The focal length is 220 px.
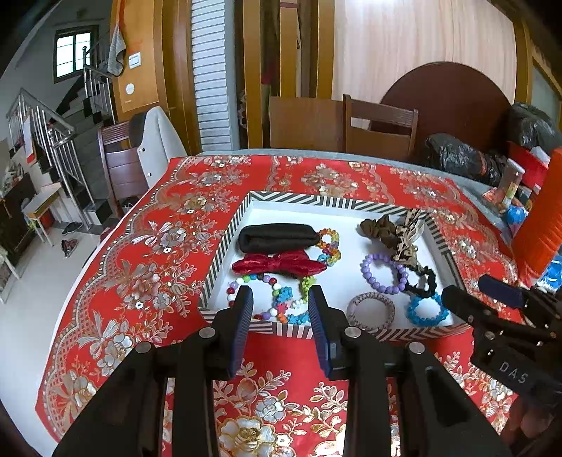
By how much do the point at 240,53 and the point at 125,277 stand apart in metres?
1.228

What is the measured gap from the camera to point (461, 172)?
2.148 feet

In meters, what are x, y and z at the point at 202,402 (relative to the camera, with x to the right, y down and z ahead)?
(-0.022, 0.046, 0.044)

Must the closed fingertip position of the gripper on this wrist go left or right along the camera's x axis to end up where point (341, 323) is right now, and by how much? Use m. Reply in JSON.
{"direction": "right", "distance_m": 0.027}

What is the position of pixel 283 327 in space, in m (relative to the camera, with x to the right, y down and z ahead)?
(0.002, 0.087, 0.194)

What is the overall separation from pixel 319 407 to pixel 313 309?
136 millimetres

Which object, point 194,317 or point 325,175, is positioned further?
point 325,175

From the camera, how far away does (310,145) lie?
39.01 inches

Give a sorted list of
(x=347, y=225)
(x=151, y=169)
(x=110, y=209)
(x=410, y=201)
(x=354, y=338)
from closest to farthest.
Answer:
(x=354, y=338)
(x=347, y=225)
(x=410, y=201)
(x=151, y=169)
(x=110, y=209)

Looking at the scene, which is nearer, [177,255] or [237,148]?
[177,255]

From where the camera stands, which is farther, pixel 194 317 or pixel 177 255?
pixel 177 255

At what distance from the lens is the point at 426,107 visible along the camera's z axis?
0.822 metres

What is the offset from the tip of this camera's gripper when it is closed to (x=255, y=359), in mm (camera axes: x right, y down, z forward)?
(-26, 92, 65)

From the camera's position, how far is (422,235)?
33.3 centimetres

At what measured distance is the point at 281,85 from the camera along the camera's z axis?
85.8 centimetres

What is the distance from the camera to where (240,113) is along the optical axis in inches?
43.53

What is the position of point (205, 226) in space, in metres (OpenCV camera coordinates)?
(-0.130, -0.017, 0.355)

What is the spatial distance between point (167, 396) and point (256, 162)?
0.528 meters

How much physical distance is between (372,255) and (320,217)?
0.380 ft

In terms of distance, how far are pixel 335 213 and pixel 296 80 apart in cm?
86.0

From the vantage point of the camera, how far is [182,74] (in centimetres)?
79.0

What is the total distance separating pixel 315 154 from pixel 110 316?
622 millimetres

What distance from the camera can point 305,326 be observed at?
0.186m

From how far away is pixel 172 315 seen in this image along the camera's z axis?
0.228 metres

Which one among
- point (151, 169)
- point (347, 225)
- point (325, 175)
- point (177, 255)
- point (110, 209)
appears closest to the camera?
point (177, 255)

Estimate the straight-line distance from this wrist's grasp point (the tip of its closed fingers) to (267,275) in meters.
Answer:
0.145

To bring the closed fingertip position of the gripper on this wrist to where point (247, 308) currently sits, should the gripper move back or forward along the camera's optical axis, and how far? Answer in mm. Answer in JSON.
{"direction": "back", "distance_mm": 27}
